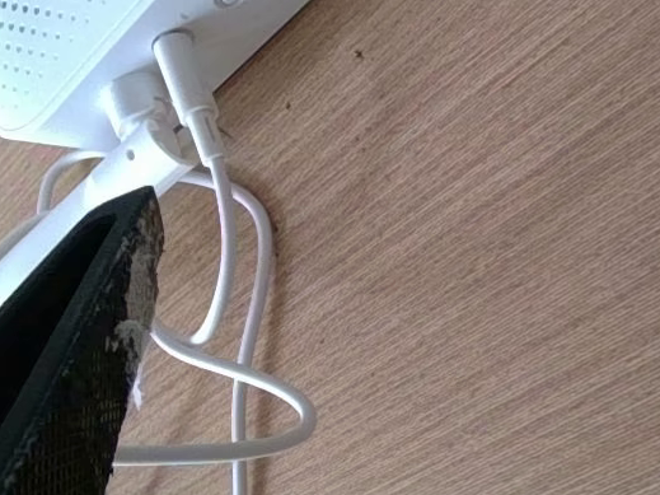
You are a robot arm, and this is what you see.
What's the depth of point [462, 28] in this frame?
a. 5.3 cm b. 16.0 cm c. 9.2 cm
b. 16.0 cm
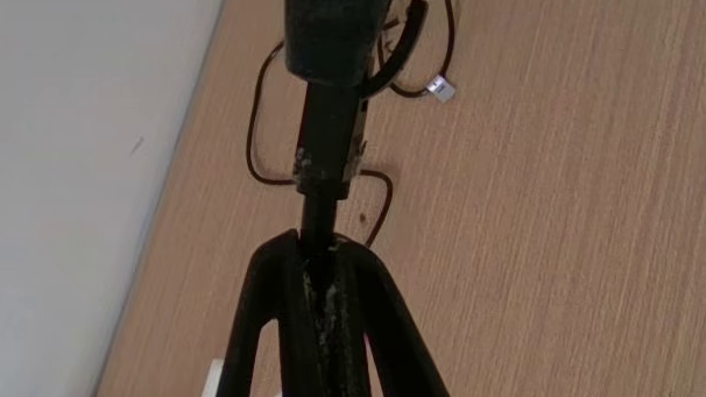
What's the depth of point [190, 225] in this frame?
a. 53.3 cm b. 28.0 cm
a. 53.3 cm
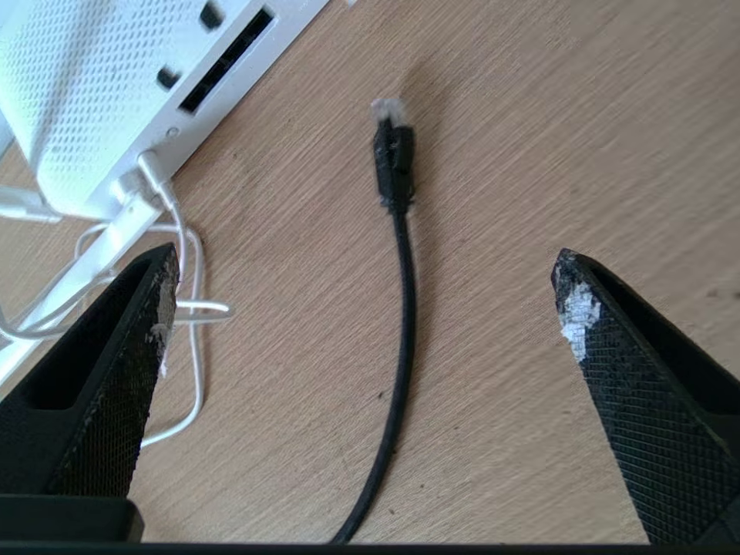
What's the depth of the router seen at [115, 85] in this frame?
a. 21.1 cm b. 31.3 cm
a. 21.1 cm
